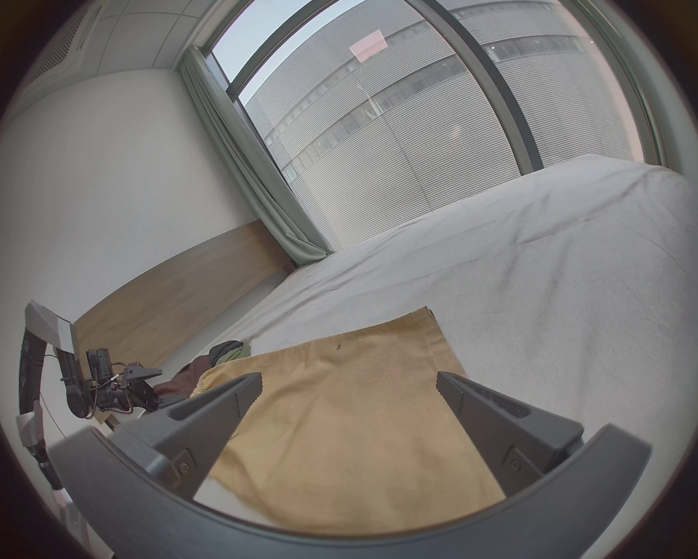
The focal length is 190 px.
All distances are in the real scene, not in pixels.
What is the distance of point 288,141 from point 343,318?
1325 millimetres

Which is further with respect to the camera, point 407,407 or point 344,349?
point 344,349

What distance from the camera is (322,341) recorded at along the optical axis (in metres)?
0.279

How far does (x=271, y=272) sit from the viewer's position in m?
1.232

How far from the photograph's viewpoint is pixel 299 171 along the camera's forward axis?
1.175 metres

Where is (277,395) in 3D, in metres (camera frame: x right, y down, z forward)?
(-0.091, 0.148, 0.211)

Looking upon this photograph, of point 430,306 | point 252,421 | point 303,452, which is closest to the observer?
point 303,452

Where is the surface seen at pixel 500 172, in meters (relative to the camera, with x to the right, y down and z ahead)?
(0.792, -0.557, 0.725)

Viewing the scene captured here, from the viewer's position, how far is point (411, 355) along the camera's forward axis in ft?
0.627

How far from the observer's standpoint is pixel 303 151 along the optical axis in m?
1.098

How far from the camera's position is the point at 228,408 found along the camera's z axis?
0.190 ft

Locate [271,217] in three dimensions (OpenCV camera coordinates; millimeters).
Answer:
(-511, -420, 1174)

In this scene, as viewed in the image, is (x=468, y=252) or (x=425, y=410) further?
(x=468, y=252)

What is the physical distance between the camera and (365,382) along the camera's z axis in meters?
0.183

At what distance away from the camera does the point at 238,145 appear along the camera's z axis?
1.015 m

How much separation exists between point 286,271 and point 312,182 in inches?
26.08

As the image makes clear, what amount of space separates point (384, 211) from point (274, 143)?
95.6 cm

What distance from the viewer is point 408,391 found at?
155 mm

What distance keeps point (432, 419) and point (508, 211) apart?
529 millimetres

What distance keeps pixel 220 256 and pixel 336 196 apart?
0.806 meters

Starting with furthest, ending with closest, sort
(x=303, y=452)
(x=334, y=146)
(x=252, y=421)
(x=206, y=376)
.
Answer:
(x=334, y=146) > (x=206, y=376) > (x=252, y=421) > (x=303, y=452)

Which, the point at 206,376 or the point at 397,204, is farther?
the point at 397,204

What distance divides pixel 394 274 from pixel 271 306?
22.04 inches
